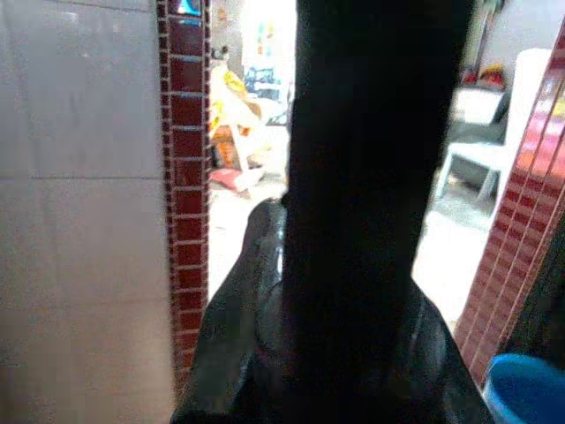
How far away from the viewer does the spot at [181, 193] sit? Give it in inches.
23.5 inches

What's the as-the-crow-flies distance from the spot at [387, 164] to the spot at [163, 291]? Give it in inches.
26.7 inches

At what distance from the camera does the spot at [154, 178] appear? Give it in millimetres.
582 millimetres

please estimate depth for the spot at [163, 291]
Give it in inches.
26.4 inches

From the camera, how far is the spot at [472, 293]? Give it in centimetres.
115.8 centimetres

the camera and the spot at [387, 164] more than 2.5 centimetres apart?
Yes

